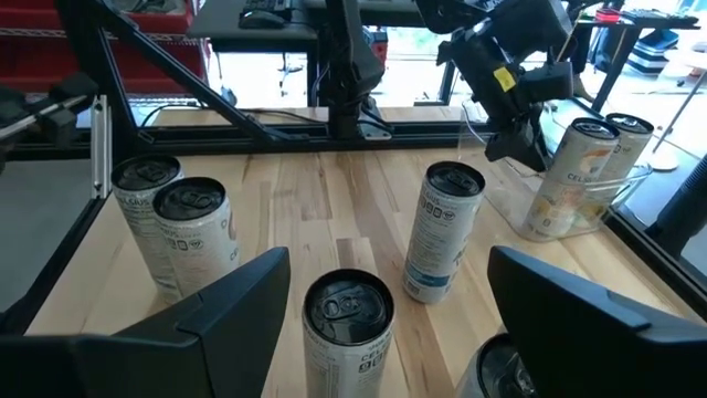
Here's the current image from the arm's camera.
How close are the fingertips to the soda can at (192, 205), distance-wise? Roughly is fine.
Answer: The gap between the jaw tips and the soda can at (192, 205) is about 9 inches.
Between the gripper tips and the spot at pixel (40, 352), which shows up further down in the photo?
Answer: In the photo, the spot at pixel (40, 352) appears further down.
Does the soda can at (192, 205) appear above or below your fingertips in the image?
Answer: The soda can at (192, 205) appears above the fingertips in the image.
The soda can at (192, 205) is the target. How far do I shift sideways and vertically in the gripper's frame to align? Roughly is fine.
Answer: To center the soda can at (192, 205) on the tool axis, the gripper moves 6 inches left and 2 inches down.
